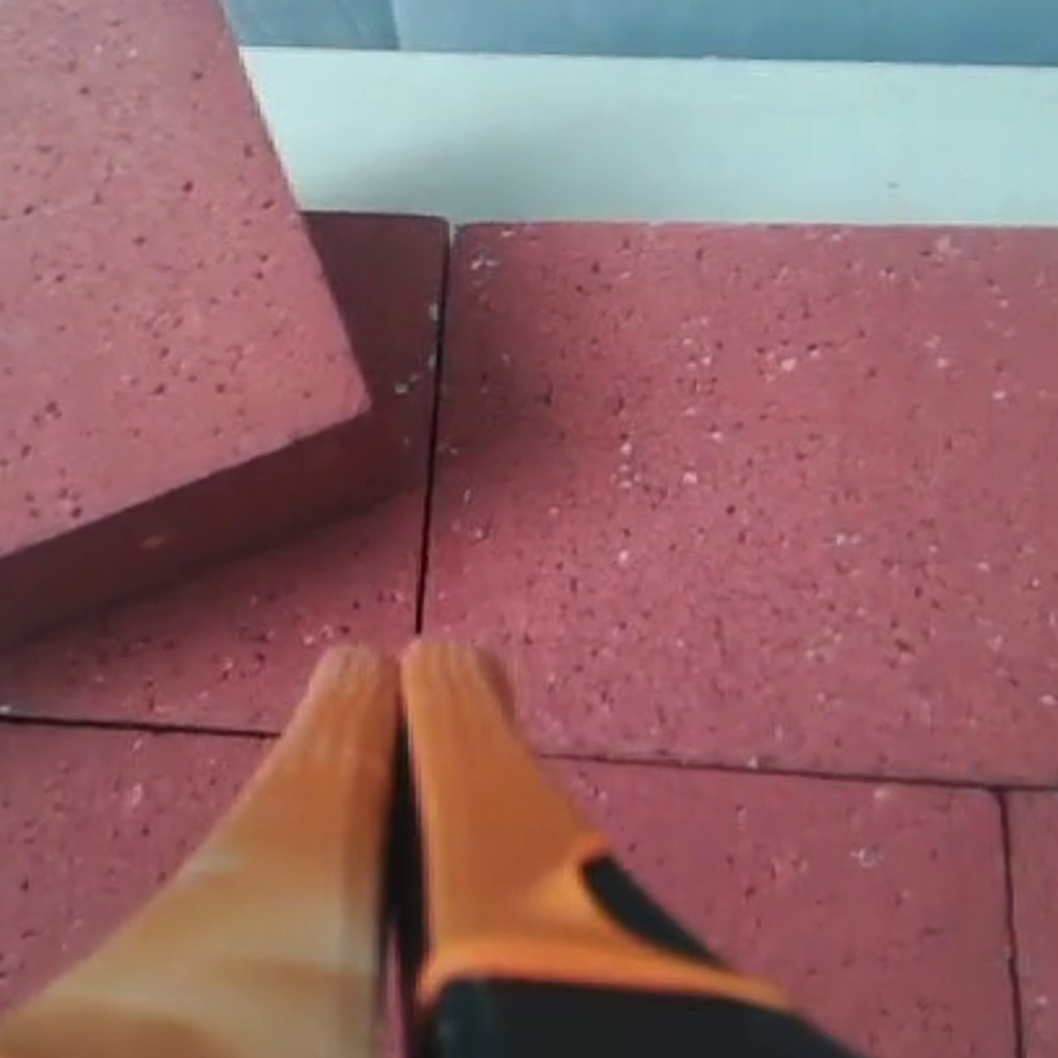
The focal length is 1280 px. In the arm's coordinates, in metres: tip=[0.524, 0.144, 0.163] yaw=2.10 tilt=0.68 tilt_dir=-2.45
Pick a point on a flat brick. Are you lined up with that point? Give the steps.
Flat brick: pixel (235, 609)
Spot straight below the gripper: (478, 780)
Gap right in the picture ≈ -0.051 m
Gap up in the picture ≈ 0.033 m
Picture right, in the arm's axes = (cos(yaw), sin(yaw)) = (cos(2.10), sin(2.10)) = (-0.505, 0.863)
Picture up, in the arm's axes = (-sin(yaw), cos(yaw)) = (-0.863, -0.505)
Move = gap right × picture right + gap up × picture up = -0.051 × (-0.505, 0.863) + 0.033 × (-0.863, -0.505) = (-0.003, -0.061) m
Goal = tip + move = (0.524, 0.144) + (-0.003, -0.061) = (0.521, 0.083) m
Length of the move = √((-0.003)² + (-0.061)²) = 0.061 m
Lined up (within 0.02 m)? 0.061 ≥ 0.02, so no
